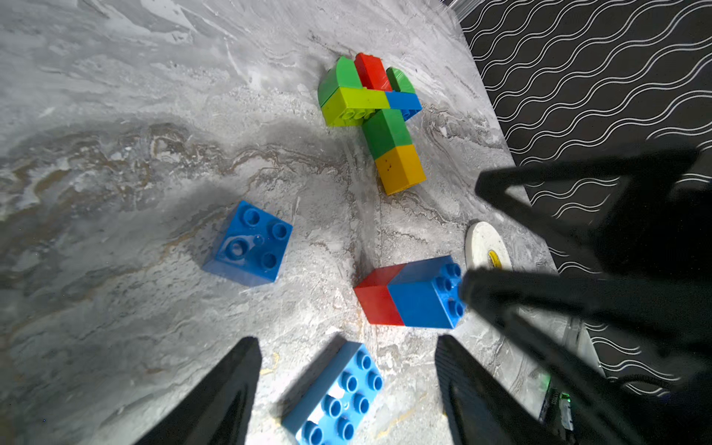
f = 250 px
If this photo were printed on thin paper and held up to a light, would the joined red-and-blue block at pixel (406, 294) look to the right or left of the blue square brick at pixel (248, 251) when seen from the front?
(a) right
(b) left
(a) right

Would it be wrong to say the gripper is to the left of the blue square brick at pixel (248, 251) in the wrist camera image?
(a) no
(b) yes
(b) yes

